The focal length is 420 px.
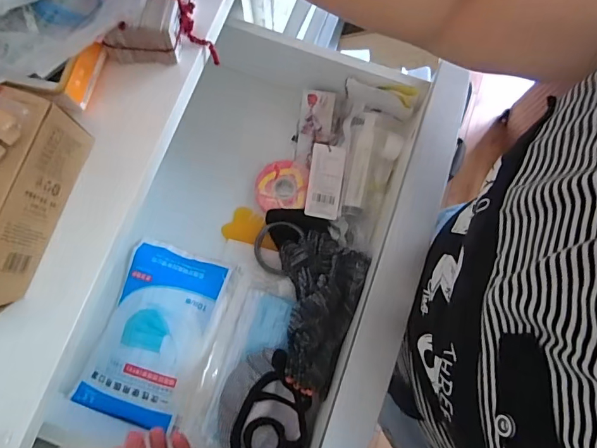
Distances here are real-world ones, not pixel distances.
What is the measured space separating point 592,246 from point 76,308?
514 millimetres

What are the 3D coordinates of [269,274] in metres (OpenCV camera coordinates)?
(-0.037, 0.065, 0.543)

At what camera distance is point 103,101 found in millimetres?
437

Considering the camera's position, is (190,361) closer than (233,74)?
Yes

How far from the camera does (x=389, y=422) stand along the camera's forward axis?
26.74 inches

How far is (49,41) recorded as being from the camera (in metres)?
0.345

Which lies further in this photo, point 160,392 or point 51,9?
point 160,392

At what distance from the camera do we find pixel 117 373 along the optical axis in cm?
50.0

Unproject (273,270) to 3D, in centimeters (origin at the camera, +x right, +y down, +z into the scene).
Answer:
(-3.2, 6.0, 54.6)

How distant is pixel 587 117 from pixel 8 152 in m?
0.413

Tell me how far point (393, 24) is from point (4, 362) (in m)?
0.483

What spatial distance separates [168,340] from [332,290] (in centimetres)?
20.9

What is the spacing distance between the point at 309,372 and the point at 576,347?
0.294 m

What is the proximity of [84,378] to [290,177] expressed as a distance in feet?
1.171

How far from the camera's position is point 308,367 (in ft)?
1.522

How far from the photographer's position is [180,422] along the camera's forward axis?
0.500 m

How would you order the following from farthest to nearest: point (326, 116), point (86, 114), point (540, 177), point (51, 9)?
1. point (326, 116)
2. point (86, 114)
3. point (51, 9)
4. point (540, 177)

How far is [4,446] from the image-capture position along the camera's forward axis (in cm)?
37.0

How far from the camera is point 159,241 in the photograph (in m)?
0.559

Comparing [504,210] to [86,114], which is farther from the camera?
[86,114]

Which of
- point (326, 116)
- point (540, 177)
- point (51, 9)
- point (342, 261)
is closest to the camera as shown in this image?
point (540, 177)

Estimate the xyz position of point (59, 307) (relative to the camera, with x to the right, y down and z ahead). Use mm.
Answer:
(-278, 96, 488)

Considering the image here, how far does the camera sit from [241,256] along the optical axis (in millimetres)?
557
